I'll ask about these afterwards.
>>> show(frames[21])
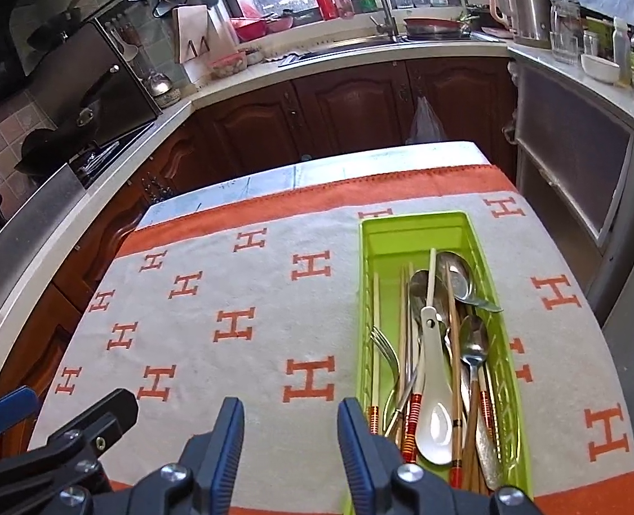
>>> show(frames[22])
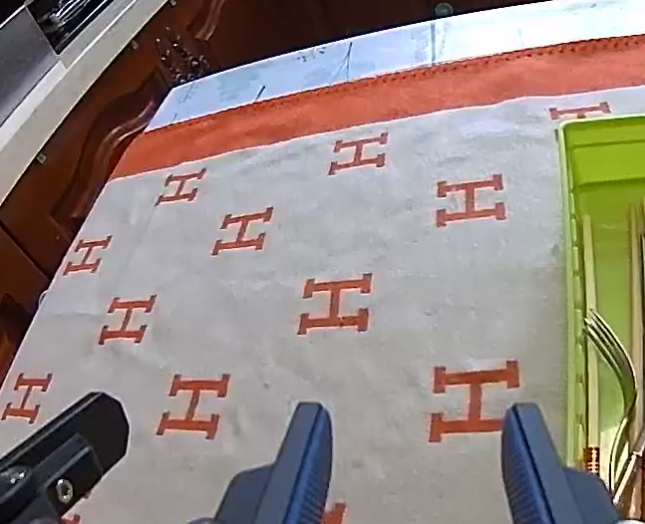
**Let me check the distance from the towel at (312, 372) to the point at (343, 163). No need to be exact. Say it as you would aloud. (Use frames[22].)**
Seven inches

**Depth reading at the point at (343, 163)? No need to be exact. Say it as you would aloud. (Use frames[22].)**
Nineteen inches

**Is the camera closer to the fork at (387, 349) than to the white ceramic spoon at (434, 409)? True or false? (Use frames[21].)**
False

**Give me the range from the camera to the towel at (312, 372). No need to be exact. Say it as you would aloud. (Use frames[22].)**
Fourteen inches

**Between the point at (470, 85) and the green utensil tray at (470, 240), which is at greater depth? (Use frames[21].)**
The point at (470, 85)

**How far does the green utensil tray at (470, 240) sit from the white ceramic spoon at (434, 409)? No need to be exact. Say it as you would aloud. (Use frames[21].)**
Seven inches

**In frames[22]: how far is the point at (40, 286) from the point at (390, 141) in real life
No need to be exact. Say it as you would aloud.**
Sixteen inches

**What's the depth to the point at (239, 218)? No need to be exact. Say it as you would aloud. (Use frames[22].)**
Nineteen inches

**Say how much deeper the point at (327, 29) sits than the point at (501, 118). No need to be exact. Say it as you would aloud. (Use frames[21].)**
Twelve inches

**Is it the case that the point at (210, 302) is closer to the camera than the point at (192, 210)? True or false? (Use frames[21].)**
True

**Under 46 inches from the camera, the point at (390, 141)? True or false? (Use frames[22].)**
True

